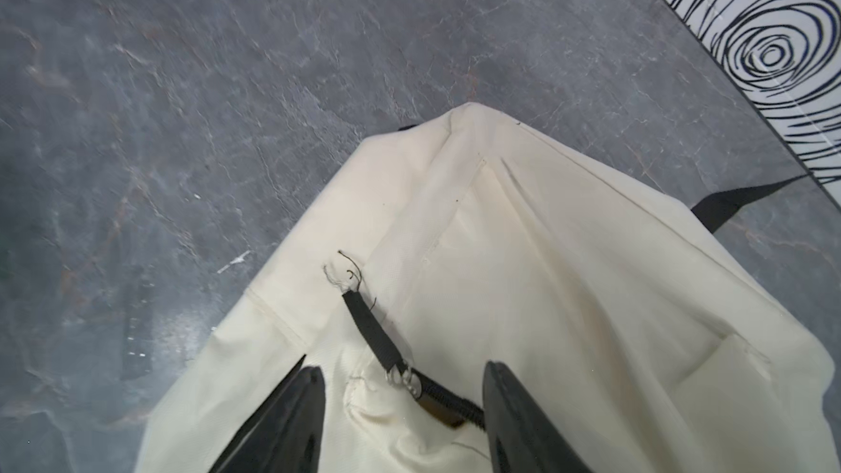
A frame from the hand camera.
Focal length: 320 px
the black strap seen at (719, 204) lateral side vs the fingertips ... Right.
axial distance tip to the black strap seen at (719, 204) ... 217 mm.
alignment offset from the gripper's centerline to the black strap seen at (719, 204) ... 308 mm to the right, 59 mm down.
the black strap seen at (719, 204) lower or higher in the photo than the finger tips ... Higher.
